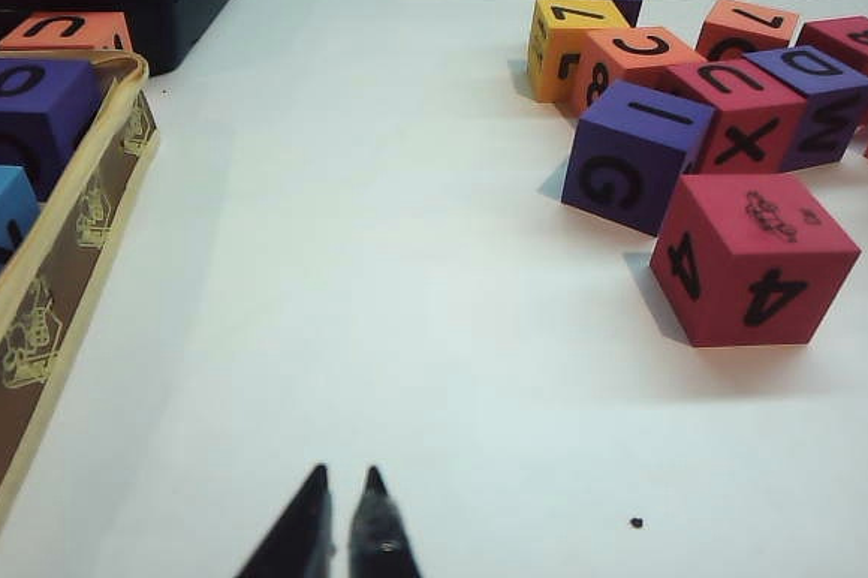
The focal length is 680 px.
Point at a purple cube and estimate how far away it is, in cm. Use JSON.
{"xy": [837, 92], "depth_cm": 35.6}
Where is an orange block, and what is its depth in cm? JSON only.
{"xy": [740, 27], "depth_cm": 41.6}
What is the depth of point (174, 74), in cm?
45.4
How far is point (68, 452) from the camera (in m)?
0.23
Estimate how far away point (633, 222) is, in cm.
33.5
